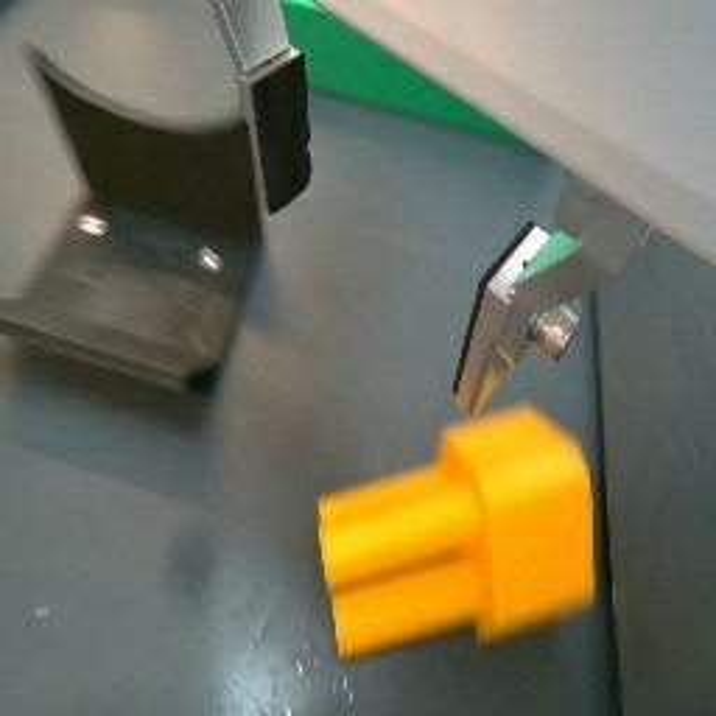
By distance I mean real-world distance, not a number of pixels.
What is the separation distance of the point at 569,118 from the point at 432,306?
0.666 ft

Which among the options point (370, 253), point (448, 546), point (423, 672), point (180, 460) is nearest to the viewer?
point (448, 546)

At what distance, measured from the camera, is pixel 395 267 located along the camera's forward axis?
0.907 feet

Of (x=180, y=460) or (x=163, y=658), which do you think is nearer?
(x=163, y=658)

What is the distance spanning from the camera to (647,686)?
0.564 ft

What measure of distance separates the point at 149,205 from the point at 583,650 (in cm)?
29.5

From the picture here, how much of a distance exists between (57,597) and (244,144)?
0.595ft

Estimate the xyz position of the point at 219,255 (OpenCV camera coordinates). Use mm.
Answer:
(-78, -46, 262)

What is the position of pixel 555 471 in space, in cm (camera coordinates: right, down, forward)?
(7.4, 3.1, 15.8)

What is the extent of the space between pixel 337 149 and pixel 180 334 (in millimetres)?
158

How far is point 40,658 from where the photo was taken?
17.8 centimetres

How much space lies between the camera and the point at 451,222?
29.6 centimetres

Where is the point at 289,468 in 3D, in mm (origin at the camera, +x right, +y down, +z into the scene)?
(-30, 41, 218)

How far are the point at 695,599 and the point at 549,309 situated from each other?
0.454ft

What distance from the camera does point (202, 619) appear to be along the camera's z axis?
18.7cm

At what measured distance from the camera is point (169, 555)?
7.76 inches

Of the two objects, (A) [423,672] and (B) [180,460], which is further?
(B) [180,460]

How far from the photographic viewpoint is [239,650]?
18.3 cm

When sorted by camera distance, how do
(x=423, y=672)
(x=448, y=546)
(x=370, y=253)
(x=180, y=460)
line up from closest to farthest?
(x=448, y=546) → (x=423, y=672) → (x=180, y=460) → (x=370, y=253)

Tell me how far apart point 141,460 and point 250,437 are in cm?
5.3

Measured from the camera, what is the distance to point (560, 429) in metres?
0.236

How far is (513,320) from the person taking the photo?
114 mm

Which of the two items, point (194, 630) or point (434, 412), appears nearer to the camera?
point (194, 630)
